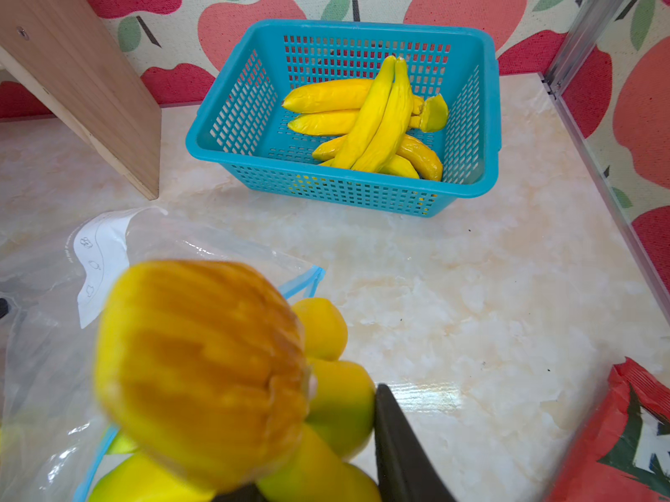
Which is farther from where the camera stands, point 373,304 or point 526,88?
point 526,88

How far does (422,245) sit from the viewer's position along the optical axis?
0.378 m

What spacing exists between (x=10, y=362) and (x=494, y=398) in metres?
0.566

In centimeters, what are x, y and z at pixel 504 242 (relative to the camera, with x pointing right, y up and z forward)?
(22.2, 1.1, 37.3)

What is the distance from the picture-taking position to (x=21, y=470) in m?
0.292

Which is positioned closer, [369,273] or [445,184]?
[445,184]

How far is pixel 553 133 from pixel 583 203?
12.5 cm

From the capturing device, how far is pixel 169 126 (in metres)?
0.506

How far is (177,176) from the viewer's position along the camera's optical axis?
454 millimetres

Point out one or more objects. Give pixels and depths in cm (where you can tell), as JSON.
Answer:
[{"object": "tabletop", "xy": [470, 269], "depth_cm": 36.0}, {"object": "teal mesh basket", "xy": [230, 108]}]

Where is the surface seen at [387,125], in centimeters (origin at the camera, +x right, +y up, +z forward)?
(7.0, 15.8, 37.6)

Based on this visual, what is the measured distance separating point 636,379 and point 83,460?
555mm

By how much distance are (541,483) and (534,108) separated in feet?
1.606

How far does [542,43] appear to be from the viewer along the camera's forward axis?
1.541 ft

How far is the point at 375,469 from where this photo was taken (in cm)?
6.4

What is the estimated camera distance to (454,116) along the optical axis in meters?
0.419

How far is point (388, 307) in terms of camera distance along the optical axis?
345 millimetres

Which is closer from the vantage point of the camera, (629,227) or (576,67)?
(629,227)
